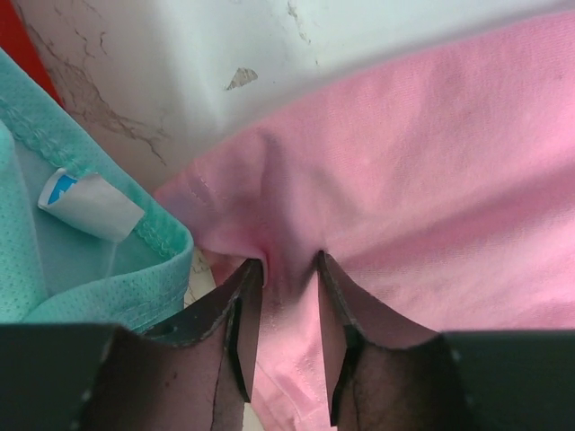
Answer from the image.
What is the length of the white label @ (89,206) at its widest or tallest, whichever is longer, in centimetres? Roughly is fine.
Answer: 3
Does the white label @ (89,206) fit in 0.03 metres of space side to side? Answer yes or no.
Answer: yes
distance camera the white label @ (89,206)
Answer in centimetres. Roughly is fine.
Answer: 9
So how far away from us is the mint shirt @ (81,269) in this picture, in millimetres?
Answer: 92
